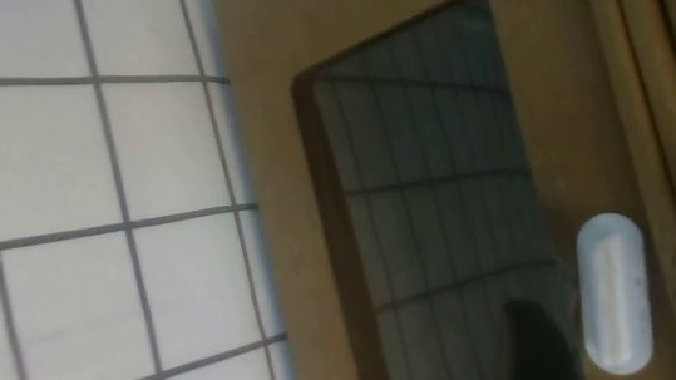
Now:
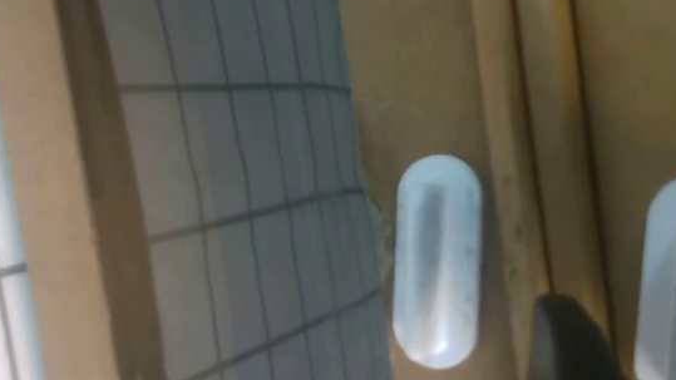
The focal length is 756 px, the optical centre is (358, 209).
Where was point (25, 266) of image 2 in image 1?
[285, 336]
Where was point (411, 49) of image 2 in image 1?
[575, 142]
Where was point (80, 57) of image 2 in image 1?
[319, 177]
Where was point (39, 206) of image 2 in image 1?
[296, 288]
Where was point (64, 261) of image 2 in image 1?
[317, 327]
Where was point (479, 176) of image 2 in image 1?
[639, 224]
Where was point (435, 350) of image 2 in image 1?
[621, 360]
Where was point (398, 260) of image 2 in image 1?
[583, 294]
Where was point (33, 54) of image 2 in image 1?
[287, 179]
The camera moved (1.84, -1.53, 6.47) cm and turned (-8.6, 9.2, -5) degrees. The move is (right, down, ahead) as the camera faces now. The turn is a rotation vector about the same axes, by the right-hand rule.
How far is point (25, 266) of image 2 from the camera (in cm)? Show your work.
In image 1: (285, 336)
Lens distortion: small
Corrected for the turn = (285, 336) rotated by (8.6, -9.2, 5) degrees = (155, 211)
Shift in x = 155 - 25 = 130 px
Pixels from centre = 155 - 358 = -203 px
Depth = (focal length * move right - pixels from centre * move ahead) / shift = (756 * 1.84 - (-203) * 6.47) / 130 = (1391.04 - (-1313.41)) / 130 = 2704.45 / 130 = 20.8 cm
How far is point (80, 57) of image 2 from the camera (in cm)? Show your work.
In image 1: (319, 177)
Lens distortion: small
Corrected for the turn = (319, 177) rotated by (8.6, -9.2, 5) degrees = (201, 51)
Shift in x = 201 - 80 = 121 px
Pixels from centre = 201 - 358 = -157 px
Depth = (focal length * move right - pixels from centre * move ahead) / shift = (756 * 1.84 - (-157) * 6.47) / 121 = (1391.04 - (-1015.79)) / 121 = 2406.83 / 121 = 19.9 cm
